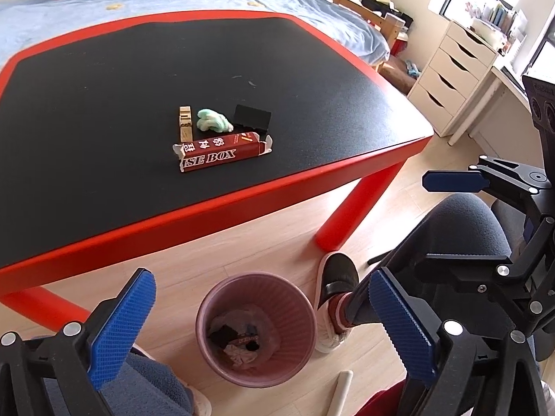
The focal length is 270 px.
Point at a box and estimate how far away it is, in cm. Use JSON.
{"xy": [221, 153], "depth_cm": 23.9}
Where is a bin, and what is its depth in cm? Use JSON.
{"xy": [254, 332], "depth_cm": 57.0}
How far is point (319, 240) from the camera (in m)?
0.749
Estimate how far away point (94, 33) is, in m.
0.374
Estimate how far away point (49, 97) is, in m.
0.254
